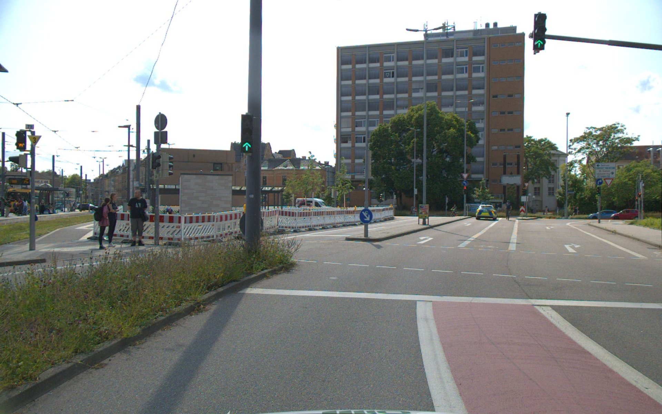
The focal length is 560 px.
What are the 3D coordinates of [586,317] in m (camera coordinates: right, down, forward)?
(3.55, 1.53, 7.90)

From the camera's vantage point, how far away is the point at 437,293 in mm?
9656

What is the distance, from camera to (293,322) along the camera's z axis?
708 cm

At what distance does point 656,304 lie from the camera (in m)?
9.25

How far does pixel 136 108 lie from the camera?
3442 centimetres

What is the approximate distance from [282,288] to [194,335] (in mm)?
3442

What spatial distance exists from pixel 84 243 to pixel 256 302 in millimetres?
13881

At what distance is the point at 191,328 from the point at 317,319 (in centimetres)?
162

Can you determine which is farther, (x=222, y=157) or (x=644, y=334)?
(x=222, y=157)

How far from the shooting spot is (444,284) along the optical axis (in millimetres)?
10807

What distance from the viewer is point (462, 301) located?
29.7ft

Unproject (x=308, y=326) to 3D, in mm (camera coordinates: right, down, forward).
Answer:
(-347, 1438, 6854)

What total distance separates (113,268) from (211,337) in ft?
7.78

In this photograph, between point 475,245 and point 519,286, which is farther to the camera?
point 475,245

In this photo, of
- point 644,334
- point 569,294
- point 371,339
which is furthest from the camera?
point 569,294

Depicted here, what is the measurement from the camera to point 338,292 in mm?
9497

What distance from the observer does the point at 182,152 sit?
66.3 metres

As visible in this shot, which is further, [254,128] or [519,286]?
[254,128]

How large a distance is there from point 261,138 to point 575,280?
7447 millimetres

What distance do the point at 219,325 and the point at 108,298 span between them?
131cm

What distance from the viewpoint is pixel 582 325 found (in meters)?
7.38

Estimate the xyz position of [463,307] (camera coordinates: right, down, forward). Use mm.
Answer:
(1925, 1500, 8434)

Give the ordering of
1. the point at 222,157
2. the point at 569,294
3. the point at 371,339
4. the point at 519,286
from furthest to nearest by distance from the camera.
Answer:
the point at 222,157 → the point at 519,286 → the point at 569,294 → the point at 371,339
